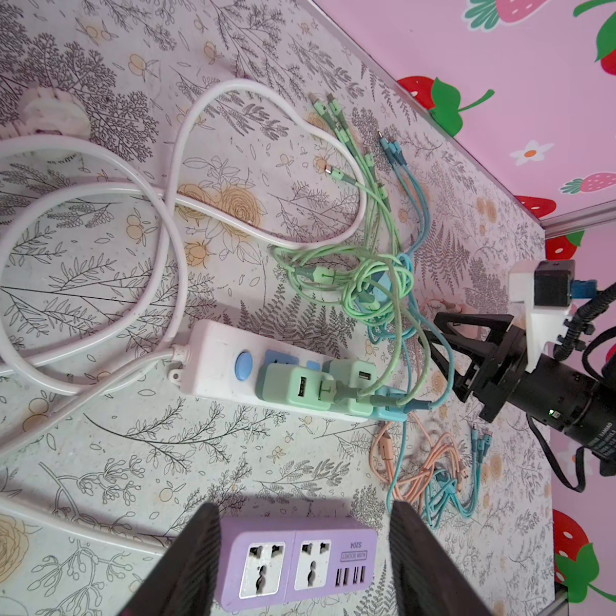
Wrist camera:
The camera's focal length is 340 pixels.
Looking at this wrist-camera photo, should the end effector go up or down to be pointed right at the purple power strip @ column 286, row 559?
Down, in its own frame.
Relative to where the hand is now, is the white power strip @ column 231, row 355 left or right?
Left, no doubt.
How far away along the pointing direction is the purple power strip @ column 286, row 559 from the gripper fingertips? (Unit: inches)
3.7 in ahead.
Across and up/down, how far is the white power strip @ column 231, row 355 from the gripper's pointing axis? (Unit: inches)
Go 2.3 in left and 1.9 in down.
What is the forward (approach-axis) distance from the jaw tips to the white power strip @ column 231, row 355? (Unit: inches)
Estimated 5.9 in.
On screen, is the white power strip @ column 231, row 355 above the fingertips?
Yes.
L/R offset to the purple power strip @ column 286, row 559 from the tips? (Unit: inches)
From here, 0.7 in left.
